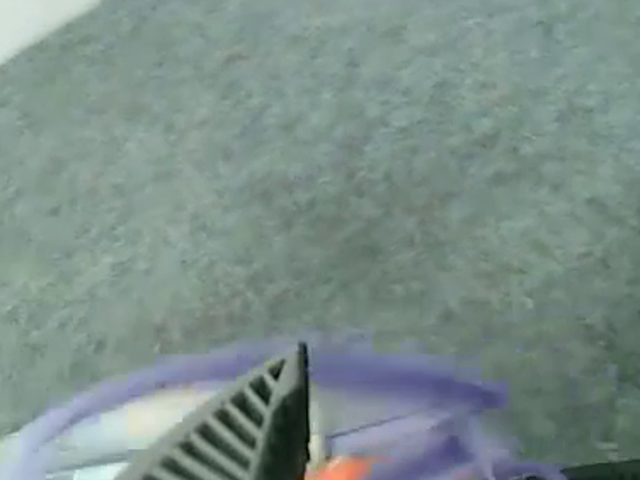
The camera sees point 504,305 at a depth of 372 millimeters.
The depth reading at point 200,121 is 448 millimeters.
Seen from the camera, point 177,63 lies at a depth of 470 millimeters.
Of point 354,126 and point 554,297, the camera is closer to point 554,297.
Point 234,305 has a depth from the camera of 390 millimeters.
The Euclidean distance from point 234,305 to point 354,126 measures 123 millimeters.
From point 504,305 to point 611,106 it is 136 millimeters.
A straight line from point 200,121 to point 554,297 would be 221 millimeters long.
